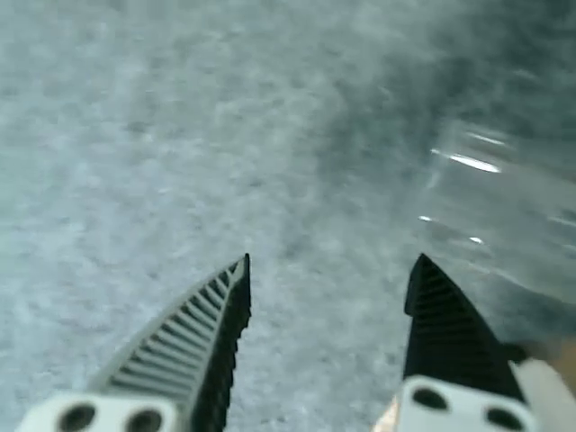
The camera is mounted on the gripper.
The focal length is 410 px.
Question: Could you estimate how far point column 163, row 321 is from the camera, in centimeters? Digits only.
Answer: 9.7

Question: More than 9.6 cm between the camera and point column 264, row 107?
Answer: Yep.

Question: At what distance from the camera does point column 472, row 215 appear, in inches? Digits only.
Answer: 5.5

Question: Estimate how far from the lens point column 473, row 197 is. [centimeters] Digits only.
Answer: 13.8

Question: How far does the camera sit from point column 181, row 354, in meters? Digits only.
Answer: 0.088

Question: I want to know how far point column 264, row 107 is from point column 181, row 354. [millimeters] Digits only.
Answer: 89

